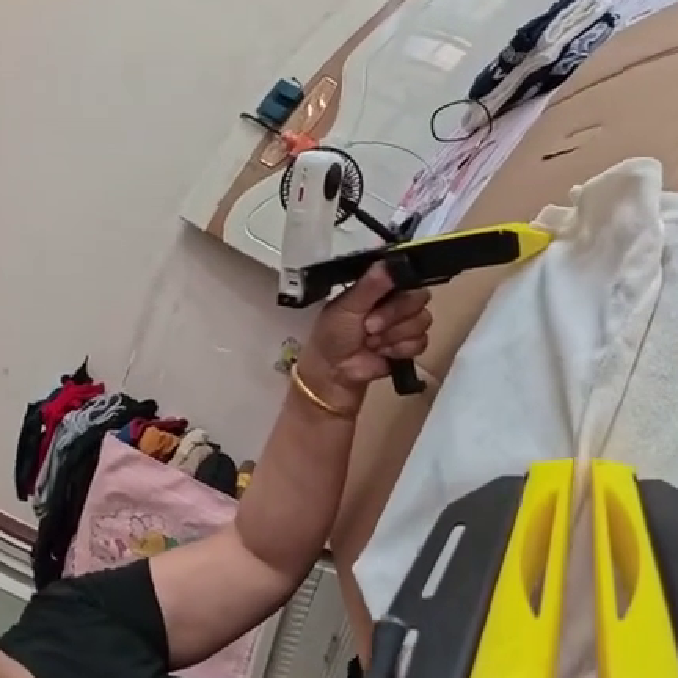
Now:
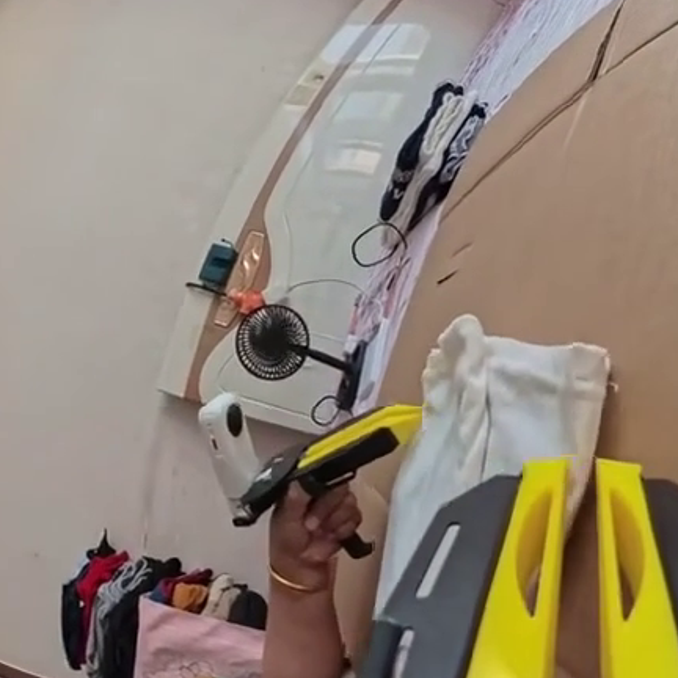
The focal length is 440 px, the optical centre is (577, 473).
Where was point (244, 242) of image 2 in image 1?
[314, 86]
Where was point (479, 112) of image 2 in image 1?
[609, 20]
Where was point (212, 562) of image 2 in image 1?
[190, 413]
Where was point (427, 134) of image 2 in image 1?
[552, 23]
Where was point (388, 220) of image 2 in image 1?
[478, 99]
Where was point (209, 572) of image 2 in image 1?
[184, 422]
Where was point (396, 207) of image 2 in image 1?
[492, 88]
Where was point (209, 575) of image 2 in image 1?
[184, 425]
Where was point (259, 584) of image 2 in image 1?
[234, 447]
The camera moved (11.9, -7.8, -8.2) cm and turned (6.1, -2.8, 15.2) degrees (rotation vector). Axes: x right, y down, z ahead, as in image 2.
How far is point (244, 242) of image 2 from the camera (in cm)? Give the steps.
Same point in image 1: (314, 86)
Lens distortion: too large to triangulate
Depth by eye ≈ 142.7 cm
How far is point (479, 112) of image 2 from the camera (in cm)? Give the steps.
Same point in image 1: (609, 20)
Lens distortion: too large to triangulate
Depth by eye ≈ 116.2 cm
